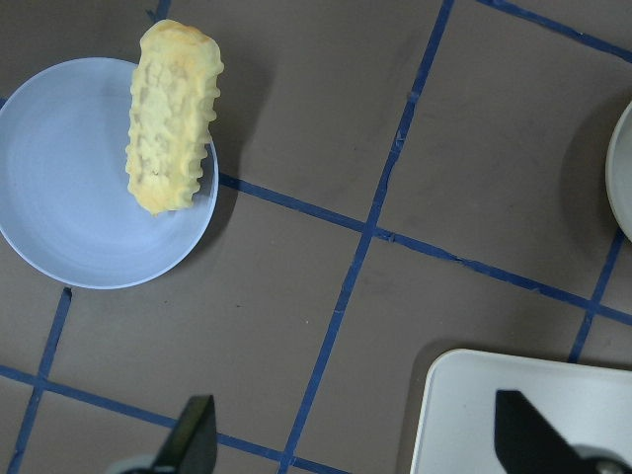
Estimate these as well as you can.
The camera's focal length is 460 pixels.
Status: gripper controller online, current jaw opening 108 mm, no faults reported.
Query: What's the distance from my viewpoint to point (x=585, y=396)? Roughly is fine.
Result: 450 millimeters
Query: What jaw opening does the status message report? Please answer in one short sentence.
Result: The reported jaw opening is 108 mm.
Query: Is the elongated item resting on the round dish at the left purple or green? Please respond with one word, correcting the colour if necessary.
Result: Yellow
Query: Which of point (x=568, y=197) and the point at pixel (x=173, y=118) is the camera farther from?
Result: point (x=568, y=197)
Query: I want the one farther from the camera, point (x=205, y=440) or point (x=396, y=268).
Result: point (x=396, y=268)
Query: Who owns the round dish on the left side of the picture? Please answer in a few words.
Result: The photo cannot tell.
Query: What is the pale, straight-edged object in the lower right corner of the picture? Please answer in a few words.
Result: A white tray
